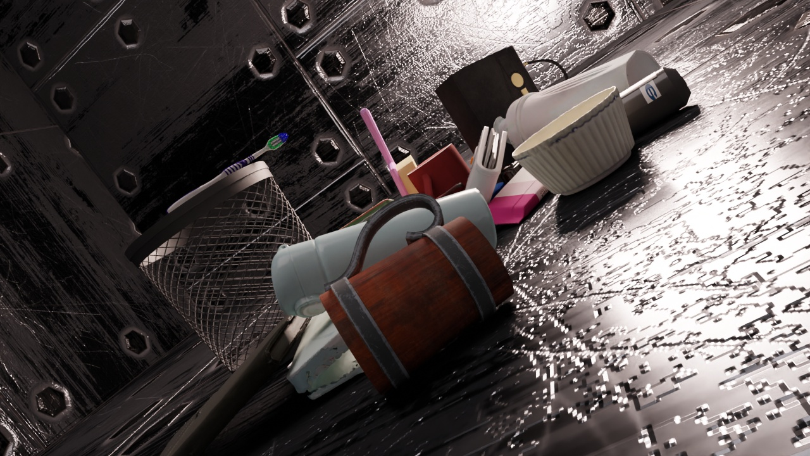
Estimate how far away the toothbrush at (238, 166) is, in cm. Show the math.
Edge pixels: (168, 213), (287, 133)
Actual span across the line of sight ≈ 18.6 cm
Span in the image = √((287 − 168)² + (213 − 133)²) = 143 px
Focal length ≈ 580 px
Distance = focal length × actual span ÷ span in the image = 580 × 18.6 ÷ 143 = 75.4 cm
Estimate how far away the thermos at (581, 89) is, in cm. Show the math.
Edge pixels: (499, 131), (648, 53)
Actual span across the line of sight ≈ 22.0 cm
Span in the image = √((648 − 499)² + (131 − 53)²) = 168 px
Distance = focal length × actual span ÷ span in the image = 580 × 22.0 ÷ 168 = 76.0 cm
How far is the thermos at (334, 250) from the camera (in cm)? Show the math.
Edge pixels: (273, 288), (493, 221)
Actual span across the line of sight ≈ 21.5 cm
Span in the image = √((493 − 273)² + (288 − 221)²) = 230 px
Distance = focal length × actual span ÷ span in the image = 580 × 21.5 ÷ 230 = 54.2 cm
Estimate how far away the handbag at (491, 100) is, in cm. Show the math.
Edge pixels: (462, 138), (559, 63)
Actual span across the line of sight ≈ 19.0 cm
Span in the image = √((559 − 462)² + (138 − 63)²) = 123 px
Distance = focal length × actual span ÷ span in the image = 580 × 19.0 ÷ 123 = 89.6 cm
